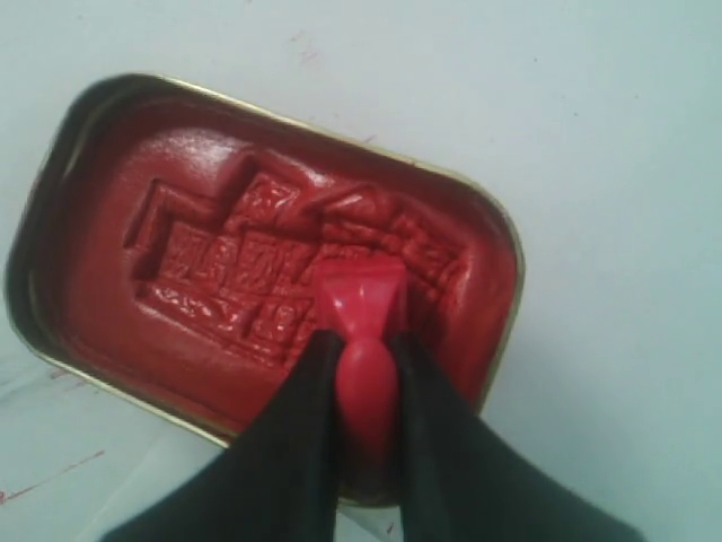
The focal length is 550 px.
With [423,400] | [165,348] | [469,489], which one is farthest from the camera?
[165,348]

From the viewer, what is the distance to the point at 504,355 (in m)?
0.19

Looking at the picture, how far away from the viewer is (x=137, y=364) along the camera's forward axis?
0.17 meters

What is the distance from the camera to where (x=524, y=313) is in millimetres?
192

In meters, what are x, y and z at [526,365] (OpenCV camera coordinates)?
(0.058, 0.042, 0.193)

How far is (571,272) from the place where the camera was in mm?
192

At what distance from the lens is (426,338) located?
0.14 metres

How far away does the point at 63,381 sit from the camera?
0.592ft

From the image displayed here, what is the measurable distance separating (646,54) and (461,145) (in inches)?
2.71

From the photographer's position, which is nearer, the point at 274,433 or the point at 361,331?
the point at 274,433

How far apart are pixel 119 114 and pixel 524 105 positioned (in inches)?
5.07

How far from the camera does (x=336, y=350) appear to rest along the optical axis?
0.11 meters

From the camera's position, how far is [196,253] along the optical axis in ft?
0.52

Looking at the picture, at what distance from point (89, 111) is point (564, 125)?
0.495 feet

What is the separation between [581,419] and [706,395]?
4.6 centimetres

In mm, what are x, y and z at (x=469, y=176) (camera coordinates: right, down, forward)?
(37, -23, 187)
